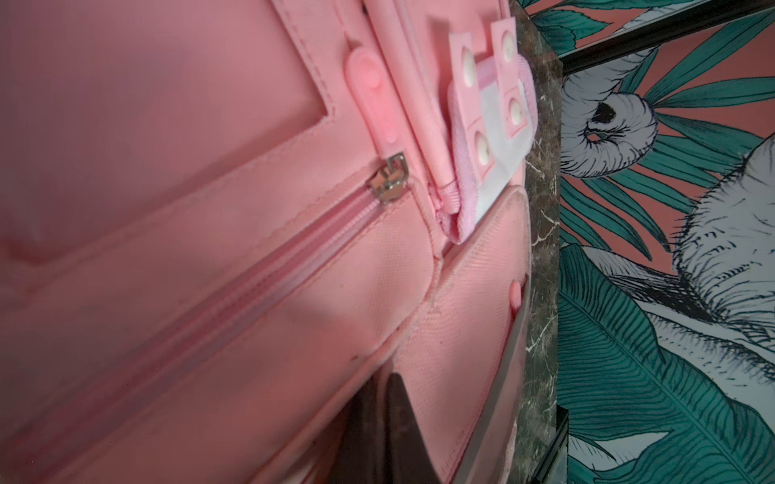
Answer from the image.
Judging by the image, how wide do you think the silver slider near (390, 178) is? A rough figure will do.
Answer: Something like 1 cm.
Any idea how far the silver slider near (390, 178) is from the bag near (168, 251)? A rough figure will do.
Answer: The distance is about 6 cm.
